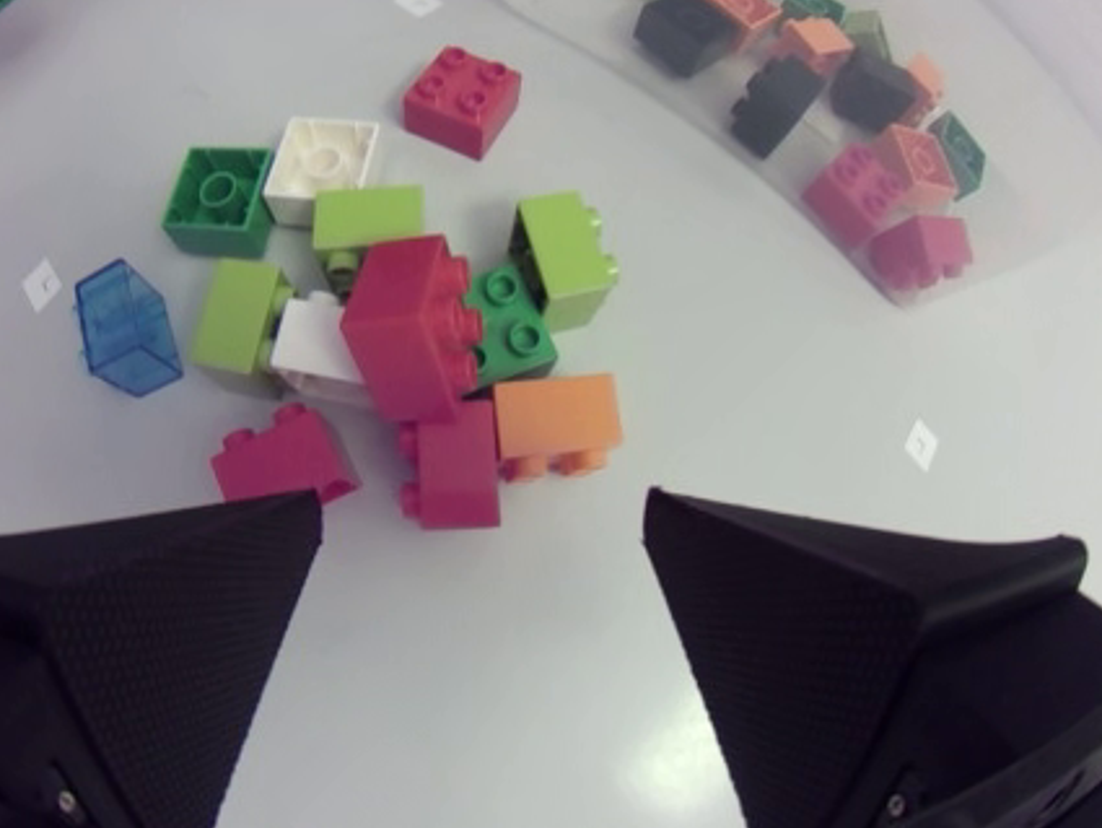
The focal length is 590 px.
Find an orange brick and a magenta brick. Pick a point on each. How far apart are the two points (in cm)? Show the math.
Orange brick: at (556, 411), depth ≈ 14.7 cm
Magenta brick: at (856, 190), depth ≈ 17.6 cm
Difference in the image plane ≈ 13.6 cm
Depth difference = 17.6 - 14.7 = 2.9 cm
Distance = sqrt(difference in the image plane^2 + depth difference^2) = sqrt(13.6^2 + 2.9^2) = 13.9 cm
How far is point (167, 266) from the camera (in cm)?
18.5
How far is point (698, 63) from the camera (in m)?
0.187
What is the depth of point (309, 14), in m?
0.225
